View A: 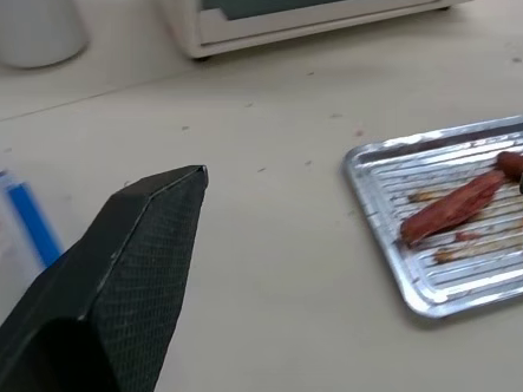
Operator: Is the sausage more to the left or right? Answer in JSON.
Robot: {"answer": "right"}
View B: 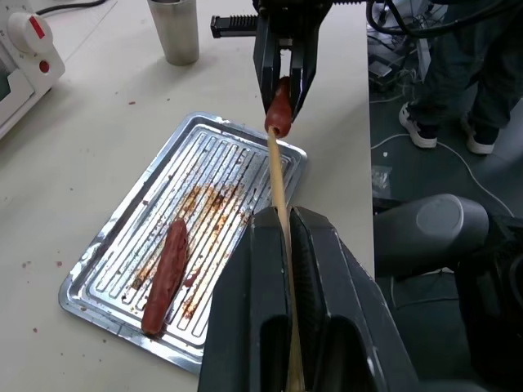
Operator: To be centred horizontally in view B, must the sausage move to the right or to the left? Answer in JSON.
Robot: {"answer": "right"}
